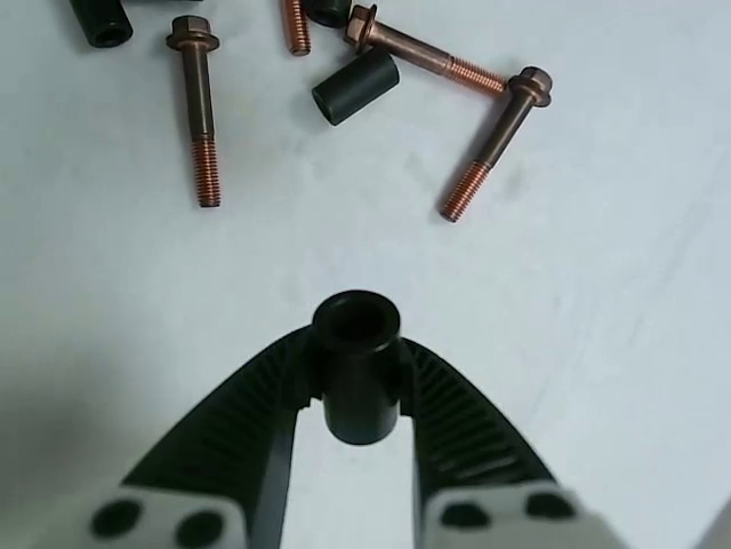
Estimate the distance that separates the spot at pixel column 139, row 480 and the sleeve at column 356, row 349. In inches, please. 2.0 in
How far is the spot at pixel column 610, row 437 from the spot at pixel column 507, row 36 (inches)? 7.5 in
Quick one: the spot at pixel column 507, row 36 nearer the lens than the sleeve at column 356, row 349? True or false? false
please estimate depth for the spot at pixel column 209, row 300
In inches, please. 8.6 in
Work out how far the spot at pixel column 610, row 437 is from the camera's viewpoint. In inches, please. 9.6 in
